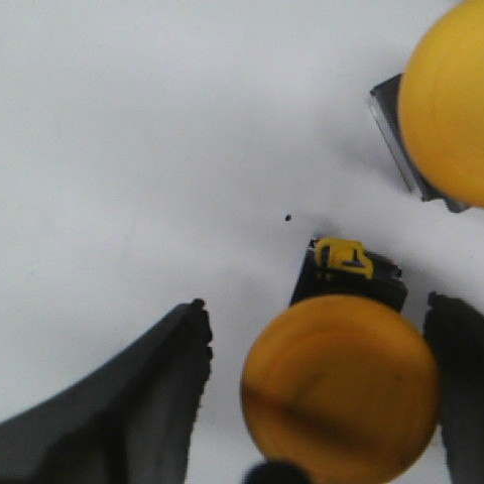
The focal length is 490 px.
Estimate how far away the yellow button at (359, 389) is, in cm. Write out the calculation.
Physical size: about 3.8 cm
Opposite edges: (241, 389), (438, 389)
Size in the image = 438 - 241 = 197 px
Distance = focal length * physical size / size in the image = 490 * 3.8 / 197 = 9.5 cm
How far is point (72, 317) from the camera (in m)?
0.17
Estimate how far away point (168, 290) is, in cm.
17.1
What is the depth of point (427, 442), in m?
0.10
